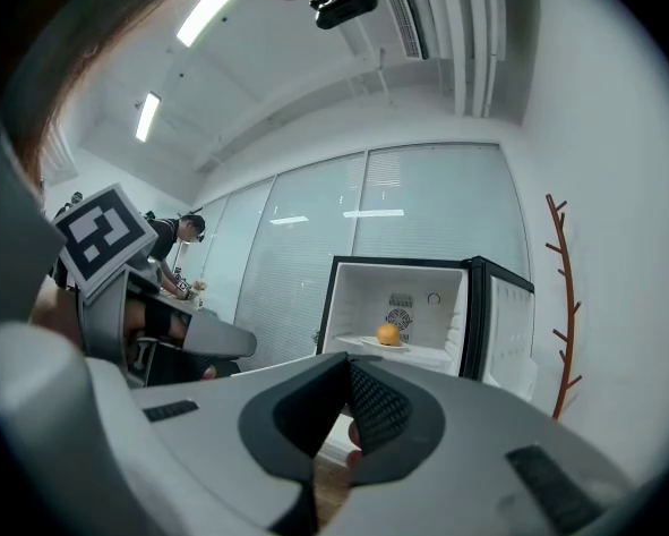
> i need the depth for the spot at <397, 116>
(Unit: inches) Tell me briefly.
The spot at <397, 116> has a depth from the camera of 48.1 inches.
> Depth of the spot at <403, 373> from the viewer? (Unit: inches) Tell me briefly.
From the lens, the spot at <403, 373> is about 3.0 inches away.
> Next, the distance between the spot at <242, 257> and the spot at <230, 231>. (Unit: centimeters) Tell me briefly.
The 3D distance between the spot at <242, 257> and the spot at <230, 231> comes to 58.3 centimeters.
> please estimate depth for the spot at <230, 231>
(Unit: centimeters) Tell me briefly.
From the viewpoint of this photo, the spot at <230, 231> is 193.9 centimeters away.
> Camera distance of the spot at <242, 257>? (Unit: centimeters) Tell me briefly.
The camera is separated from the spot at <242, 257> by 164.0 centimeters.
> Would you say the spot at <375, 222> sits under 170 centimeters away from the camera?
yes
